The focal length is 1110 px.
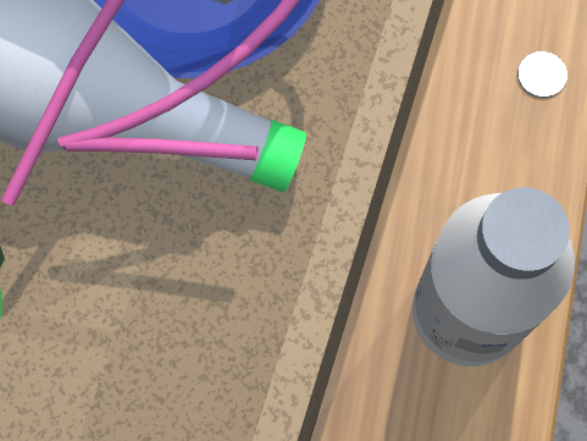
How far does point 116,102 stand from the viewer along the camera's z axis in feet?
1.57

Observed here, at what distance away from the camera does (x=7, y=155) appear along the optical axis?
1.771 ft

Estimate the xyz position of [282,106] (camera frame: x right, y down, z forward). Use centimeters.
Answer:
(-0.5, -5.6, 54.5)

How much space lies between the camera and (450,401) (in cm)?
50.7

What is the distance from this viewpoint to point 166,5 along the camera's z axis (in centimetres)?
55.7

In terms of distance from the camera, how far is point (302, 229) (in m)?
0.53

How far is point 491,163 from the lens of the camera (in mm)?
539

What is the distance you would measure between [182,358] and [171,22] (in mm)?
169

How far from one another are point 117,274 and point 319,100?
0.425ft

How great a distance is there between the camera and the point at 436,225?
0.53m

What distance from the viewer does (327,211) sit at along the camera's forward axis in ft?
1.17

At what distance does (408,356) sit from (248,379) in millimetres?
75

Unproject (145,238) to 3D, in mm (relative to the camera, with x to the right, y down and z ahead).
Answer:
(-70, 9, 527)

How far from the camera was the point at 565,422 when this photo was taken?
1402 millimetres

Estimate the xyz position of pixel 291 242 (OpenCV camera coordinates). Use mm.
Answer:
(-1, 10, 526)

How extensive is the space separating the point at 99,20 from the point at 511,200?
0.19 meters
